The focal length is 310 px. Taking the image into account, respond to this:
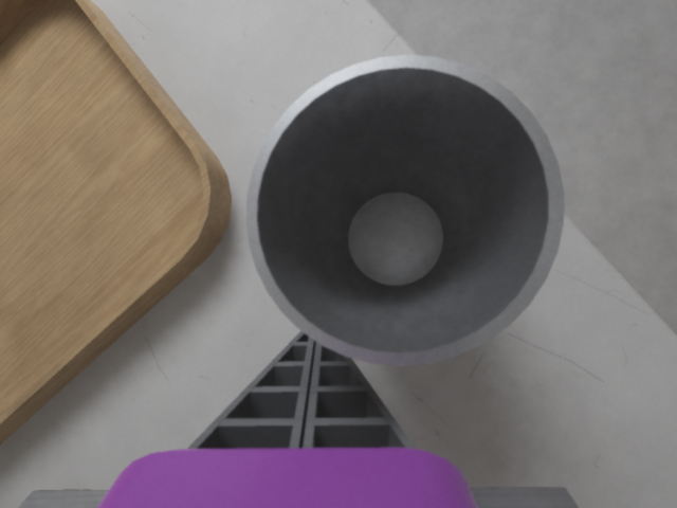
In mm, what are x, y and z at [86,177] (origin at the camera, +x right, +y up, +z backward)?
(-150, 45, -186)

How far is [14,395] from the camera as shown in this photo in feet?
0.62

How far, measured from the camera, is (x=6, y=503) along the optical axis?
19.0 centimetres

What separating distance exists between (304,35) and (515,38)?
1045 mm

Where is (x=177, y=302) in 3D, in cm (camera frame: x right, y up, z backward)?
(-9.0, -2.7, -17.5)

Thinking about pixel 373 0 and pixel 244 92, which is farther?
pixel 373 0

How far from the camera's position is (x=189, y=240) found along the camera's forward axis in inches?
6.02

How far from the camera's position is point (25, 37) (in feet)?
0.65

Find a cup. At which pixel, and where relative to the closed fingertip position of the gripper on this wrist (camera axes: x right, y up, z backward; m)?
(405, 210), offset (0.041, 0.059, -0.005)

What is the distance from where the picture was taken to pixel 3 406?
7.49 inches

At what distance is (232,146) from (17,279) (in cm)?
15.8

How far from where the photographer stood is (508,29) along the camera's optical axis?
91.5 cm

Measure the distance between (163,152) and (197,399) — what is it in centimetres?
13.8

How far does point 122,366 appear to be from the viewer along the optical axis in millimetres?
180

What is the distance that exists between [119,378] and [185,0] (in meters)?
0.22

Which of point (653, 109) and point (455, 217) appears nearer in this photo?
point (455, 217)

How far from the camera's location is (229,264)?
170mm

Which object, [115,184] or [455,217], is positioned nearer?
[455,217]
